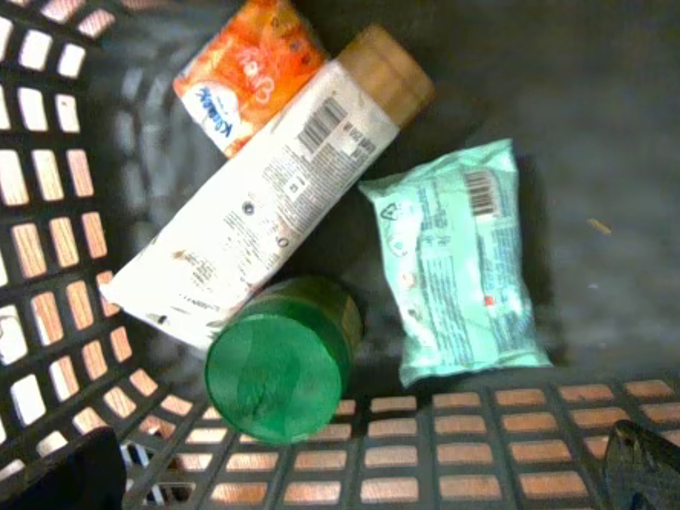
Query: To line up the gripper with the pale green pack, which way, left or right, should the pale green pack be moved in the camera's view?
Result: Left
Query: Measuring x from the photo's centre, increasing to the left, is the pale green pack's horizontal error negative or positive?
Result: Negative
